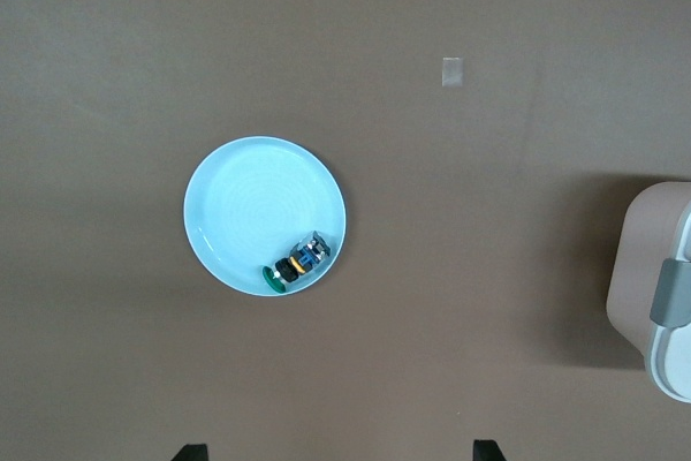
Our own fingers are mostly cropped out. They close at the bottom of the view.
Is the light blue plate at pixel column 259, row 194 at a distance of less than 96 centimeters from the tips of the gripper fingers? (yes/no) Yes
